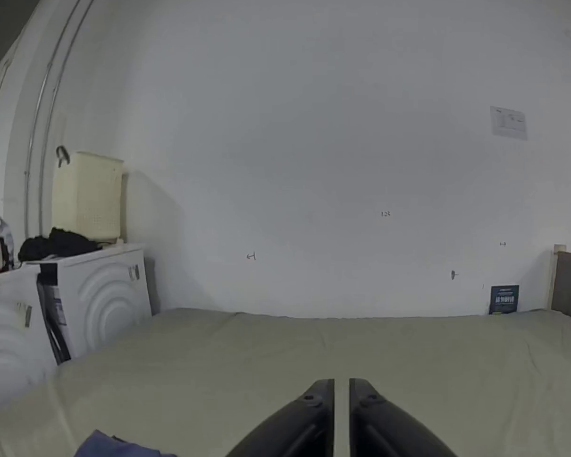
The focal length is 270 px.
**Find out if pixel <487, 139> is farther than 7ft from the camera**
No

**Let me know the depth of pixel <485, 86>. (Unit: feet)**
Approx. 3.3ft

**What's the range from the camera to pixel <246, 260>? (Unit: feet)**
Approx. 4.4ft

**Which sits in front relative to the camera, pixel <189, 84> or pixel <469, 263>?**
Pixel <469, 263>

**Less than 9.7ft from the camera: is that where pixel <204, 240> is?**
Yes

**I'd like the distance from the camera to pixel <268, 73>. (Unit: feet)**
Approx. 4.3ft

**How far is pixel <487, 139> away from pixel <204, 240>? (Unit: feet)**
Approx. 5.1ft

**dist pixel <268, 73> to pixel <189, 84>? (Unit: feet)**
Approx. 1.6ft

